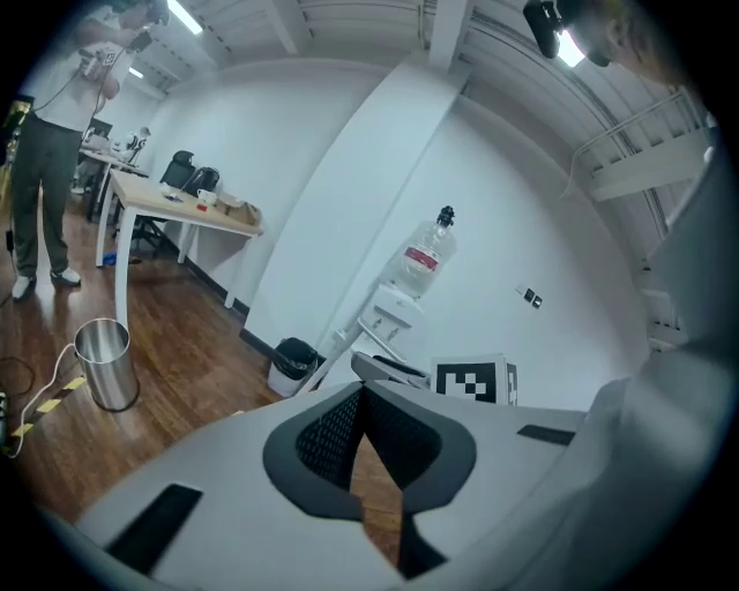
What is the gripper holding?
Nothing; it is empty.
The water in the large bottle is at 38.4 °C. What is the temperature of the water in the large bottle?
The water in the large bottle is at 38.4 °C.
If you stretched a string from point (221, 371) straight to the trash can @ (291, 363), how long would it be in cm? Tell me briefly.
The real-world distance between point (221, 371) and the trash can @ (291, 363) is approximately 45.7 centimetres.
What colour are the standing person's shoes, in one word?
White
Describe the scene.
A fisheye view shows an indoor room with white walls and a dark wood floor, with a gripper in the foreground. A table with a few items stands on the left near a standing person, and a water dispenser with a large bottle is near the wall. A metal bin and a bin with a black liner sit on the floor, and part of another person is visible at the upper right.
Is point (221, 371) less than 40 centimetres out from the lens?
Nope
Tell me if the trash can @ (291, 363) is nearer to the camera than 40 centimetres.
Nope
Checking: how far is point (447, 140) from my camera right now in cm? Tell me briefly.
Point (447, 140) lies at roughly 106.7 centimetres from the camera.
